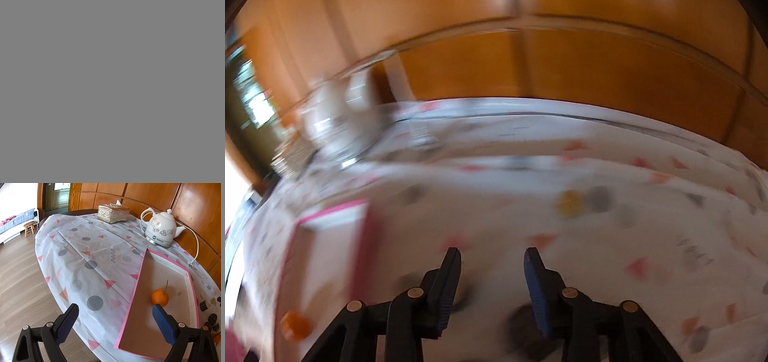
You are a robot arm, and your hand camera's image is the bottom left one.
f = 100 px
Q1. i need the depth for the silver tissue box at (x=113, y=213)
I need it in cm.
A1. Roughly 44.7 cm.

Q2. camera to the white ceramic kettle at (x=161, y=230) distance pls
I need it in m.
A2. I'd estimate 0.355 m.

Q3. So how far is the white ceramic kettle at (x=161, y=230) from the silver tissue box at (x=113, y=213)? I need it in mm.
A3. ~262 mm

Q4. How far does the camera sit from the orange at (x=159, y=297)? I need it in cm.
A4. 16.8 cm.

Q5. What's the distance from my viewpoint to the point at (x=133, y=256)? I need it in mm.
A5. I'd say 300 mm.

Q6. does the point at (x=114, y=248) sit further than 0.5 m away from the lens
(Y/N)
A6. N.

